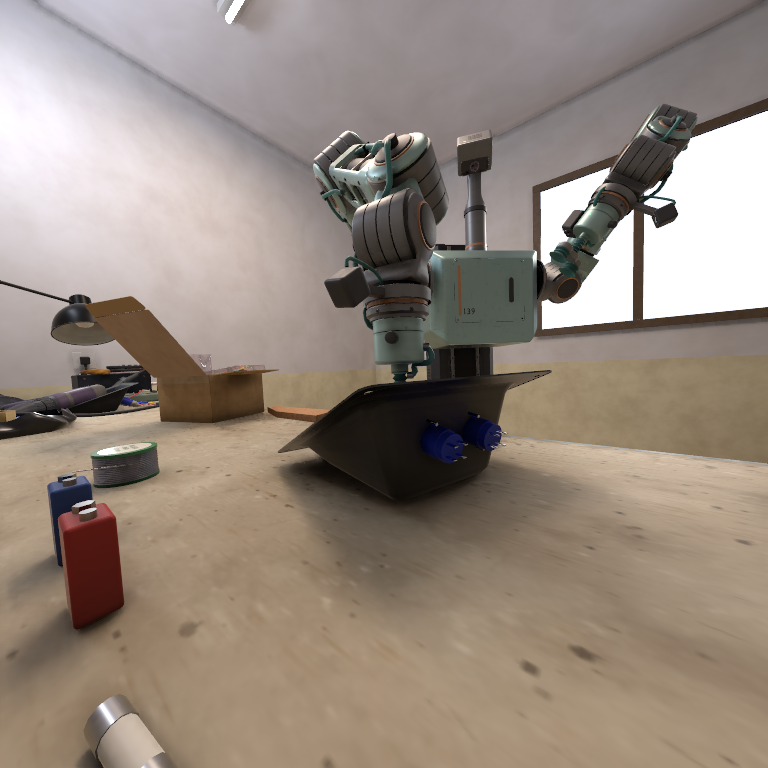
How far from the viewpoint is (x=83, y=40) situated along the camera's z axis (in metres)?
1.524

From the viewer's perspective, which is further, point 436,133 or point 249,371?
point 436,133

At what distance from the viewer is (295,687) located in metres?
0.102

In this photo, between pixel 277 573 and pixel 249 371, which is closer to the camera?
pixel 277 573

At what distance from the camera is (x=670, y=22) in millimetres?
1603

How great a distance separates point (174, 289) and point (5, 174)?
735mm

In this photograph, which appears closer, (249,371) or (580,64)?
(249,371)

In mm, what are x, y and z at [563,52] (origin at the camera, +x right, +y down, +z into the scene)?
(1043, -1927, 1736)

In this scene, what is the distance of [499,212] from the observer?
2391 millimetres

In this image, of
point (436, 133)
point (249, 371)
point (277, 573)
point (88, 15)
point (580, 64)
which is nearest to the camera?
point (277, 573)

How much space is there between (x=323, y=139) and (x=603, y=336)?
99.69 inches

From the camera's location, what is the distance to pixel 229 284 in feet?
6.864

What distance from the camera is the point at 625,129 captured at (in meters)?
1.885

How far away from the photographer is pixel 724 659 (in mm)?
105

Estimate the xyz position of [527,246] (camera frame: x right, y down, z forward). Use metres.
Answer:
(1.097, -1.051, 2.283)

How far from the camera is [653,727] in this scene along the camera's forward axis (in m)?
0.087

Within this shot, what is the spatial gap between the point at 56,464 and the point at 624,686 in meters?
0.575

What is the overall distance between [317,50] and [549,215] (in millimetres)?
1770

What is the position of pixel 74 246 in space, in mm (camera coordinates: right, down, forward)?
(-1557, -692, 1502)

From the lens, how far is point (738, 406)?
167.6cm

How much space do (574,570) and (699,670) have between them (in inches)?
2.03

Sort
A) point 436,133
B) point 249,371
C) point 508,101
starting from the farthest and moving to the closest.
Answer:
point 436,133 → point 508,101 → point 249,371

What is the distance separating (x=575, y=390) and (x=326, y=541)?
2.428m
